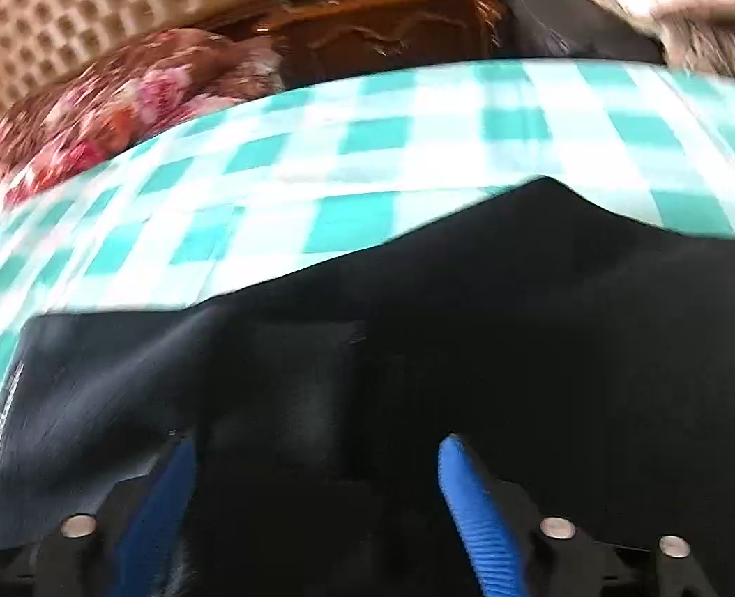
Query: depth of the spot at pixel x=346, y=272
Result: 21.0 centimeters
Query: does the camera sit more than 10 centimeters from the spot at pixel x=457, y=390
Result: yep
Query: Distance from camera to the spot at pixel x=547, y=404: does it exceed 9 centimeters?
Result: yep
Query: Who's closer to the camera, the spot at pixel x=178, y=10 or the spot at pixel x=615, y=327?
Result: the spot at pixel x=615, y=327
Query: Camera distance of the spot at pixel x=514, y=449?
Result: 14.8 centimeters
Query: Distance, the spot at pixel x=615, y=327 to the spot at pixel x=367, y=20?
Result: 93.8 centimeters
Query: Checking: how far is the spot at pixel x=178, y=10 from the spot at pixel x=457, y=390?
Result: 150.3 centimeters
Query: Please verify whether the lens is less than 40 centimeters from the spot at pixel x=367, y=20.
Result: nope
